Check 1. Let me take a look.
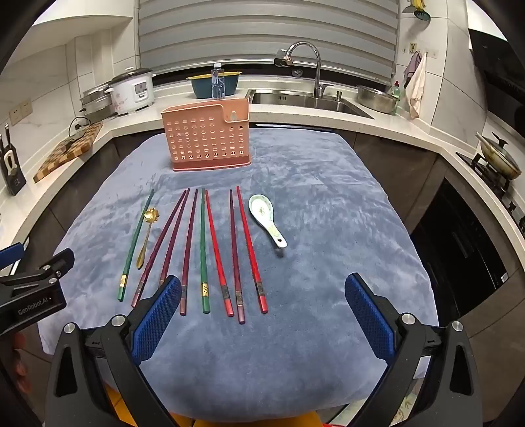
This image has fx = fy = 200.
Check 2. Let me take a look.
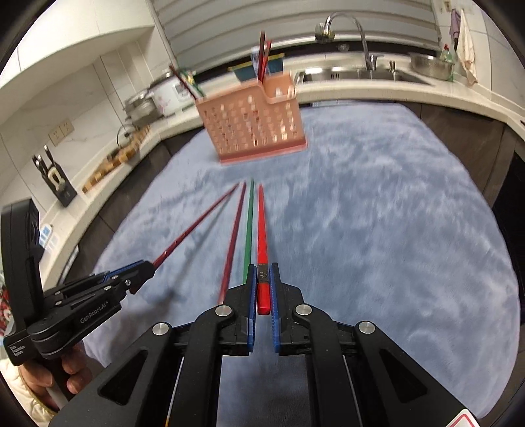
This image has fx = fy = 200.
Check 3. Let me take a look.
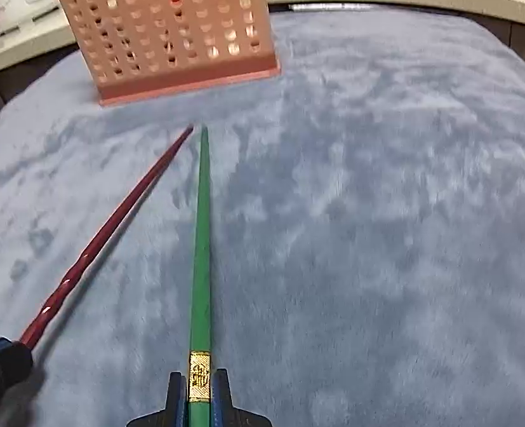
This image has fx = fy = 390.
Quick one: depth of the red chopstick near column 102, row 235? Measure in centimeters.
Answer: ~21.0 centimeters.
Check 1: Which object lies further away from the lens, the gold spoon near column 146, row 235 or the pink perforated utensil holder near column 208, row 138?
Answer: The pink perforated utensil holder.
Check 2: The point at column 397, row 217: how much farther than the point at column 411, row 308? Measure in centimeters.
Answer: ~6.6 centimeters.
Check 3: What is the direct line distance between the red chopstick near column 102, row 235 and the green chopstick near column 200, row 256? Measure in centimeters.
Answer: ~7.5 centimeters.
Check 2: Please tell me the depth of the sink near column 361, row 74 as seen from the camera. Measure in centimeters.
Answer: ~75.1 centimeters.
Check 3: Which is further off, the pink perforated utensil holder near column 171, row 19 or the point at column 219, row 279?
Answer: The pink perforated utensil holder near column 171, row 19.
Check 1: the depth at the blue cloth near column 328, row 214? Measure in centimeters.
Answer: ~32.9 centimeters.
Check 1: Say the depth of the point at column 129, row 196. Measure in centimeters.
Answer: ~36.4 centimeters.
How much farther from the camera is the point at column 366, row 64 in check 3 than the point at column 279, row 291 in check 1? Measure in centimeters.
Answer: 10.1 centimeters.
